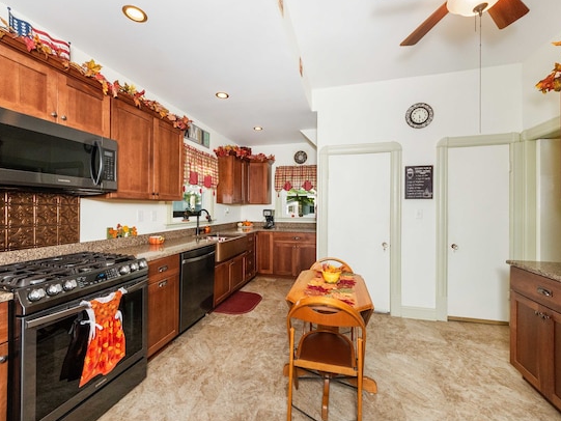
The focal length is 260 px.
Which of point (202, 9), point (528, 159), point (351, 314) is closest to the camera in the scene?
point (351, 314)

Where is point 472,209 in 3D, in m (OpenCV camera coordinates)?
(2.22, -0.01, 3.05)

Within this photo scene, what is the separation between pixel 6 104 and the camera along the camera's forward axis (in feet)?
4.70

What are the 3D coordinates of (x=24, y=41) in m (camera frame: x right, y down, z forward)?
(-1.50, -0.99, 1.46)

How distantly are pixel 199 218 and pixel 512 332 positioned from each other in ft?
12.3

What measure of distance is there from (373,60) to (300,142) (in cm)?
248

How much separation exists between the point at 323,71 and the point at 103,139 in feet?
7.85

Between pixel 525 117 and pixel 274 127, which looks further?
pixel 274 127

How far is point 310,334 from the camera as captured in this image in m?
1.89

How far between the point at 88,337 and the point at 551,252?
4144 mm

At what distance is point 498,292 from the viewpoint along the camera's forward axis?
3006mm

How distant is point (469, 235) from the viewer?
10.0ft

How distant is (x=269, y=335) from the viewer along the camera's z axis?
268 cm

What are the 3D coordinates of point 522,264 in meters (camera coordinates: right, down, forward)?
(1.85, 0.42, 2.04)

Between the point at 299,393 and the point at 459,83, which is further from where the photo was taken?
the point at 459,83

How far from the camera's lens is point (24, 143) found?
4.85ft

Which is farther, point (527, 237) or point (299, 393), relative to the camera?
point (527, 237)

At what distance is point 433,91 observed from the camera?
3.11 meters

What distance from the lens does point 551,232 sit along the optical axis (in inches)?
108

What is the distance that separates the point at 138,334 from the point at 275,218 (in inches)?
146

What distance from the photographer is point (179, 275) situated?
2.51 m

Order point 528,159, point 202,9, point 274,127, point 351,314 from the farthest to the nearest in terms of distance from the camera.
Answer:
1. point 274,127
2. point 528,159
3. point 202,9
4. point 351,314

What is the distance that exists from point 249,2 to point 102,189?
1.69 meters
